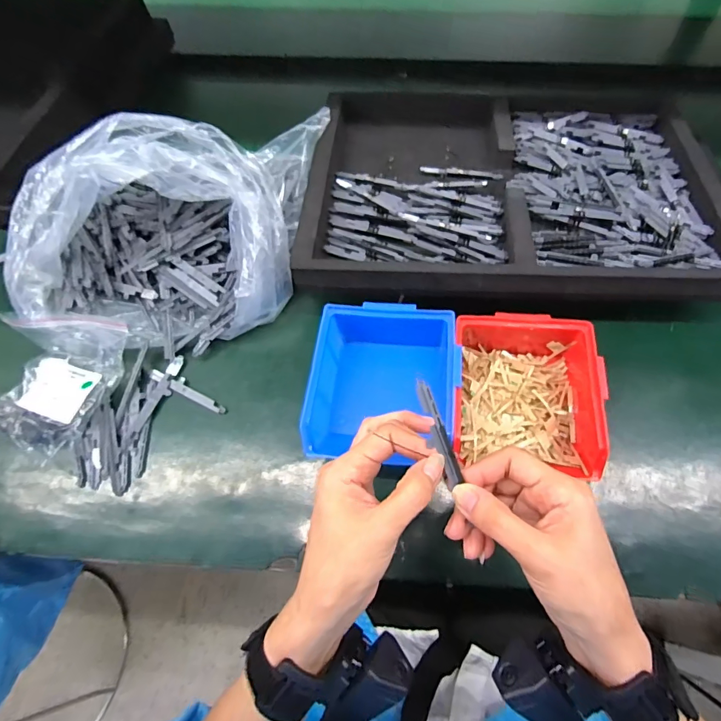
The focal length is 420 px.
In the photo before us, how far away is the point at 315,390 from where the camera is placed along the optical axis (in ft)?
1.20

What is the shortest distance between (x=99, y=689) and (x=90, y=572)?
0.762 ft

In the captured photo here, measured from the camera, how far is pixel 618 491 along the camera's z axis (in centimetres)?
36.0

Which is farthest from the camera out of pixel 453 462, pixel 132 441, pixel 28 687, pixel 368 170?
pixel 28 687

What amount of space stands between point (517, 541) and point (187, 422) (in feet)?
1.06

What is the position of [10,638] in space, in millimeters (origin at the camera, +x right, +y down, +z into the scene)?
(-433, 346, 594)

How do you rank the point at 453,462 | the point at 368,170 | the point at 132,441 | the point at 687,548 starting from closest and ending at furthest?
the point at 453,462
the point at 687,548
the point at 132,441
the point at 368,170

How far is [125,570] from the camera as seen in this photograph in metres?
1.06

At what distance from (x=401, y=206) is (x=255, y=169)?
0.15 metres

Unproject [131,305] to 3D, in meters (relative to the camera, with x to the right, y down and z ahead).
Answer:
(-0.233, -0.059, 0.458)

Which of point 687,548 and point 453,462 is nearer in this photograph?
point 453,462

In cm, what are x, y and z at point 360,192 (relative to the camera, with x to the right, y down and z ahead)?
(0.3, -18.4, 45.2)

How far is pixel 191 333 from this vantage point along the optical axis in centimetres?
45.6

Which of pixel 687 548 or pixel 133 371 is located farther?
pixel 133 371

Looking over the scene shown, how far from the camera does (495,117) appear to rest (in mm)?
477

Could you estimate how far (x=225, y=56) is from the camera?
2.524 feet

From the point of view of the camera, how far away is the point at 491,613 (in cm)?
54.4

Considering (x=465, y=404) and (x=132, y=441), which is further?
(x=132, y=441)

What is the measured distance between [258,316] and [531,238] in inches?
11.07

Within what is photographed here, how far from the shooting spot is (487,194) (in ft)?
1.45

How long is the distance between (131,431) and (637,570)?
466mm

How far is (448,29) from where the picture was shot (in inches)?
30.90

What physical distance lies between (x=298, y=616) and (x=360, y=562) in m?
0.05
